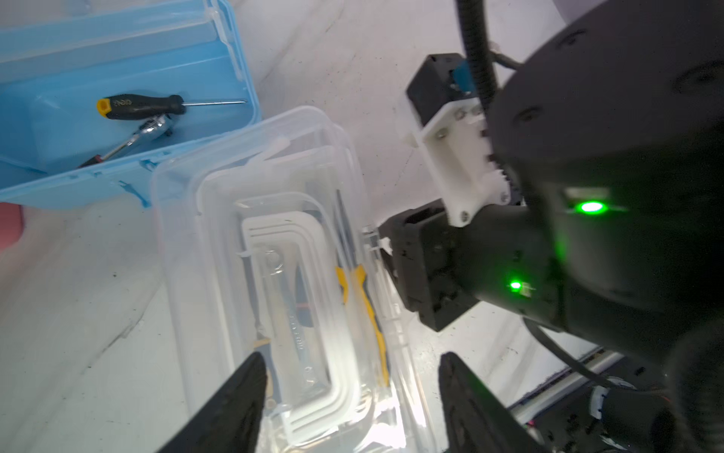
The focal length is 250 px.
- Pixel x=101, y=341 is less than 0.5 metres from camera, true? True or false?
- true
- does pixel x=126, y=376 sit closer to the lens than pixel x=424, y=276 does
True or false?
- false
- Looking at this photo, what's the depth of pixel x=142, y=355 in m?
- about 0.276 metres
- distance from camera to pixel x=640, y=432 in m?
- about 0.271 metres
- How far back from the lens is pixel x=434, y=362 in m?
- about 0.308 metres
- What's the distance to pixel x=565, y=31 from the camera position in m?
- about 0.077 metres
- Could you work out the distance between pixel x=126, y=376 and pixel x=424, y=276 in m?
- about 0.334 metres
